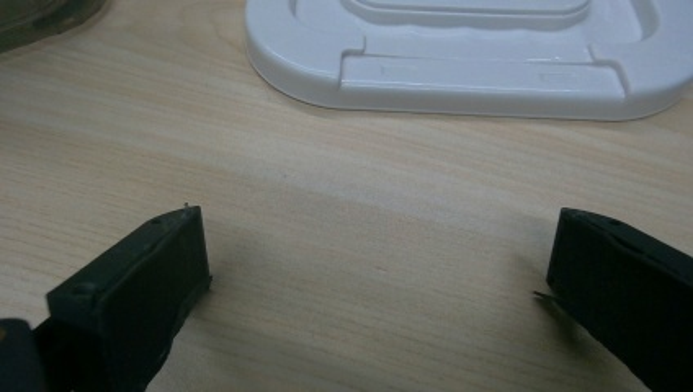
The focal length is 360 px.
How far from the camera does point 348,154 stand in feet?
0.378

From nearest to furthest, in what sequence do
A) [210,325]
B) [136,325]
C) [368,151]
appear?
[136,325], [210,325], [368,151]

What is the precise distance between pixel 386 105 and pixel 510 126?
4.3cm

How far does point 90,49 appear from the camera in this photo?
13.8cm

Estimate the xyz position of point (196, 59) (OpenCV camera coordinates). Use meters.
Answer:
(-0.057, -0.052, 0.135)

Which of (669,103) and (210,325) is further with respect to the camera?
(669,103)

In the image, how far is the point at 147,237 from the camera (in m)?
0.066

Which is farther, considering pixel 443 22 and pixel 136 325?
pixel 443 22

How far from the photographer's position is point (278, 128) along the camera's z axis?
12.0 cm

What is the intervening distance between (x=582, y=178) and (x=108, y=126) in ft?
0.515

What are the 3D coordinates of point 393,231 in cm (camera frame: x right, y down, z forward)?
(1.4, 1.0, 10.3)

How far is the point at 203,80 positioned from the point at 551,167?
0.124m

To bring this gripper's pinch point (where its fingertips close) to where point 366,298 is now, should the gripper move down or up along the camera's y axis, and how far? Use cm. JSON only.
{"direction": "down", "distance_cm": 2.1}

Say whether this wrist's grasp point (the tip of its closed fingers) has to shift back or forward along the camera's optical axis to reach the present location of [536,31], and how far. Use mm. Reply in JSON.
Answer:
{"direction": "forward", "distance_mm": 19}

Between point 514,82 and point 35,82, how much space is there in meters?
0.170

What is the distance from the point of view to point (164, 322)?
6.5cm

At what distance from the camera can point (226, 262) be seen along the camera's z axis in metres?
0.099

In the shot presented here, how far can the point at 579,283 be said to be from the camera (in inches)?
2.96

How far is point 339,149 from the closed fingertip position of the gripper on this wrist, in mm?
25

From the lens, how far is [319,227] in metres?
0.104

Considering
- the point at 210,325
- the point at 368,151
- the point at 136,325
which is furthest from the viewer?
the point at 368,151

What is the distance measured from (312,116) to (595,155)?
94mm

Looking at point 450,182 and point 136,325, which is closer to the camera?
point 136,325

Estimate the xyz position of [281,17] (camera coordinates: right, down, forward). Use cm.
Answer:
(-2.3, -6.4, 12.6)

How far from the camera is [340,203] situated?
107 millimetres

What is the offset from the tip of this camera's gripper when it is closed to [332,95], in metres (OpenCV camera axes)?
(-0.013, -0.040, 0.006)

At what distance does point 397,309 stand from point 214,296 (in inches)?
1.91
